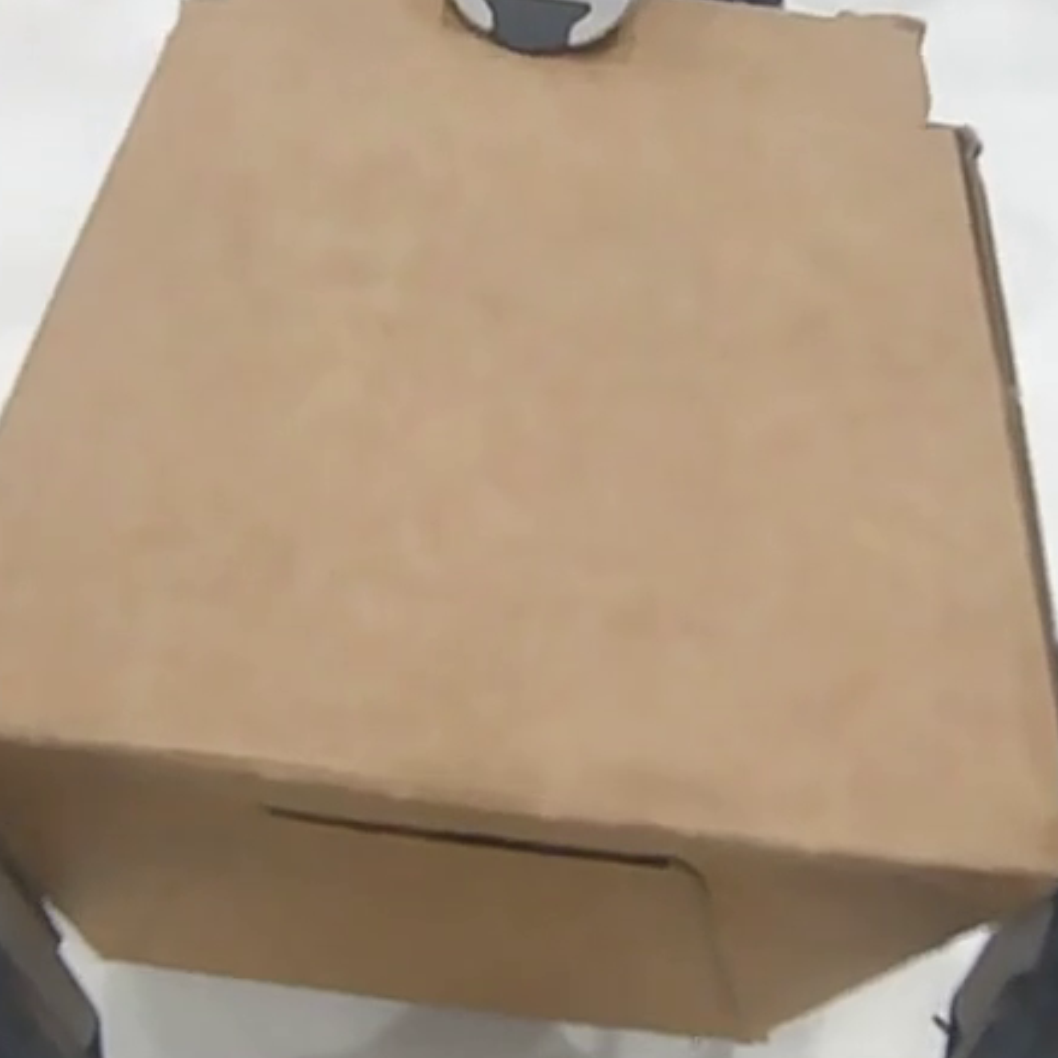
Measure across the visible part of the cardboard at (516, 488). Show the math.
Physical size ≈ 8.2 cm
Edge pixels: (6, 409), (1040, 571)
Apparent size = sqrt((1040 - 6)^2 + (571 - 409)^2) = 1047 px
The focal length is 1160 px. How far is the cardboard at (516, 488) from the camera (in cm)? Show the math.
Depth = focal length * physical size / apparent size = 1160 * 8.2 / 1047 = 9.1 cm
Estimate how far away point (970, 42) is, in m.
0.258
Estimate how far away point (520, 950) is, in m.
0.104
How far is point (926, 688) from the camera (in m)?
0.083
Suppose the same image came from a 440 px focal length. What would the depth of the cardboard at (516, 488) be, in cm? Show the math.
Depth = focal length * physical size / apparent size = 440 * 8.2 / 1047 = 3.4 cm
